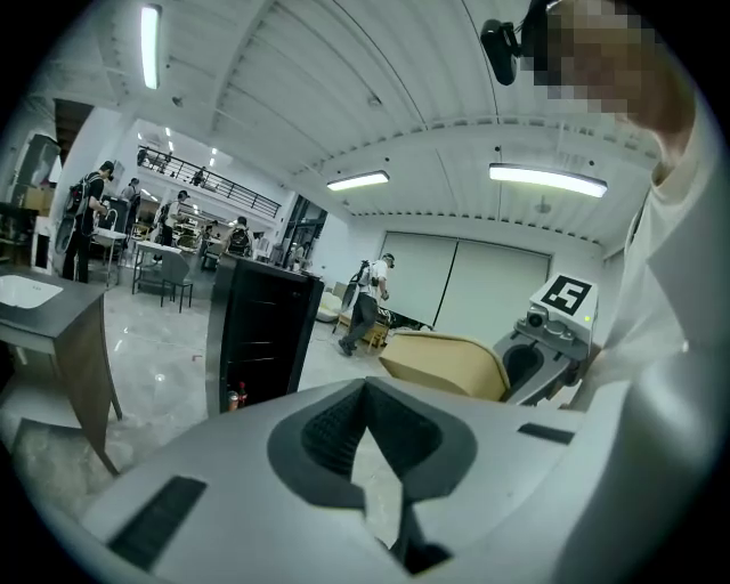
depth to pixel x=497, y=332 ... 8 feet.
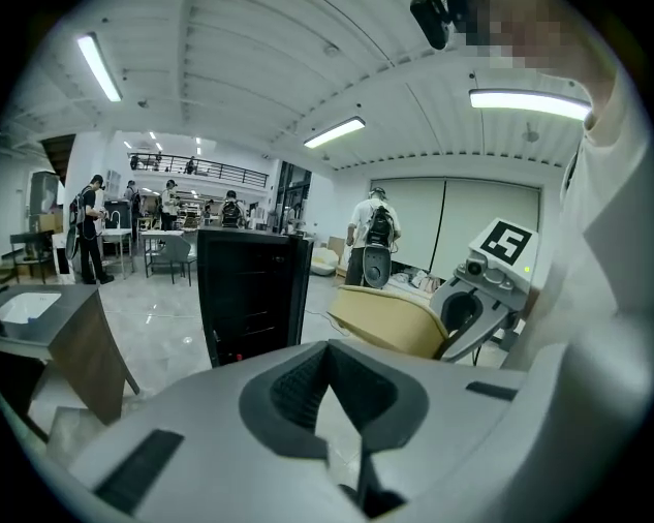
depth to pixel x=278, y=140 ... 9 feet.
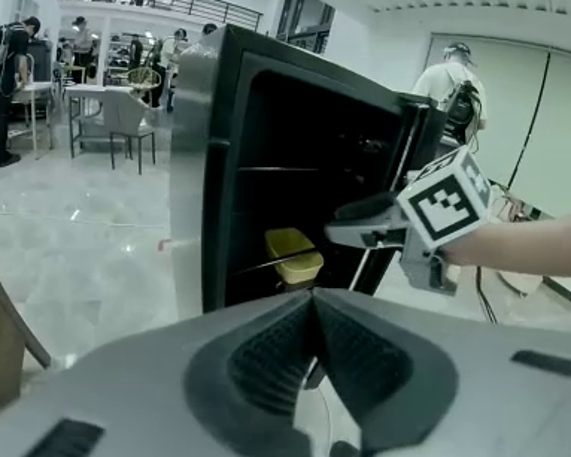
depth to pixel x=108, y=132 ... 6 feet.
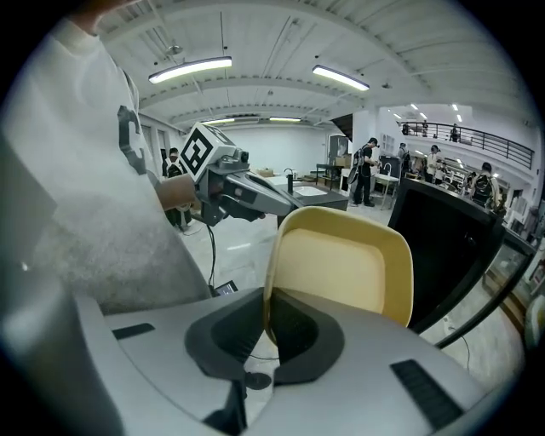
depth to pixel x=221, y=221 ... 8 feet.
